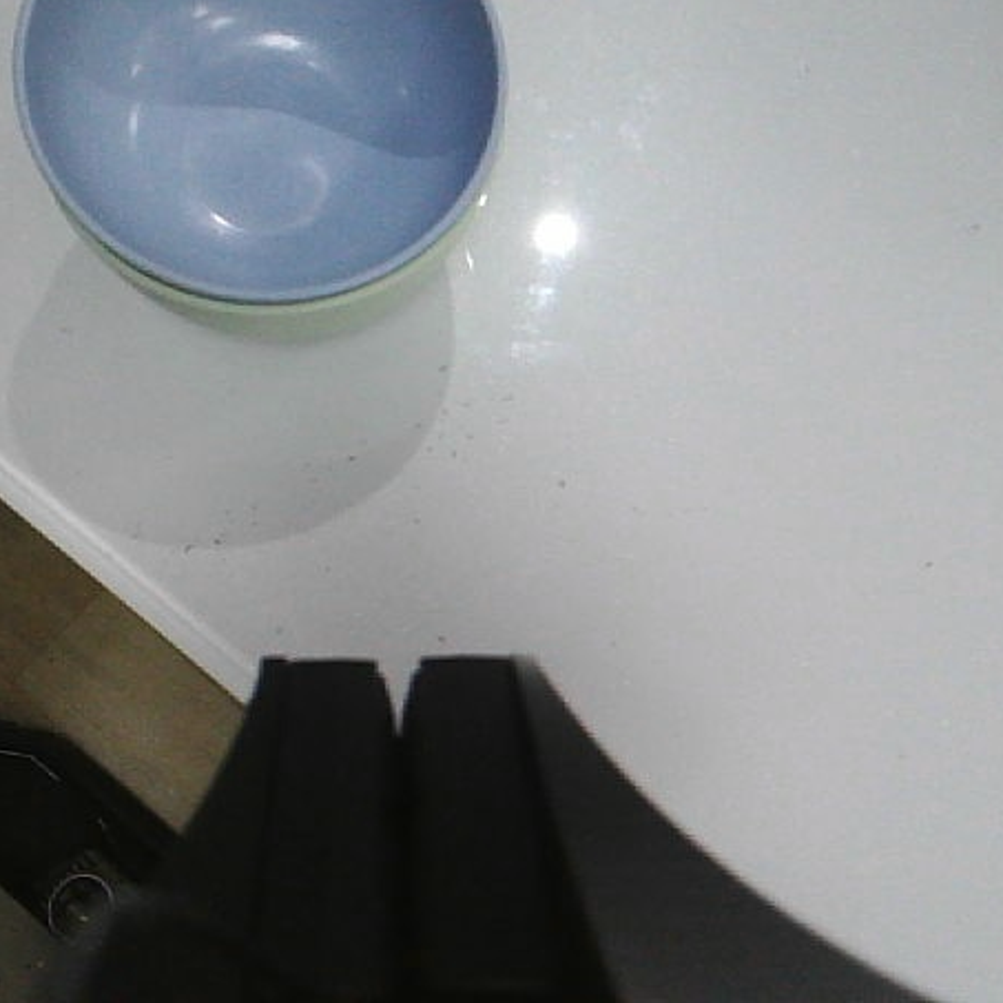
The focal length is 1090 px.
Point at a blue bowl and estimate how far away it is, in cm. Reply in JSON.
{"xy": [260, 118], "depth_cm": 35.8}
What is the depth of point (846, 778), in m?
0.31
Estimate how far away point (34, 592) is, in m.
1.13
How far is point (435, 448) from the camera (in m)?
0.34
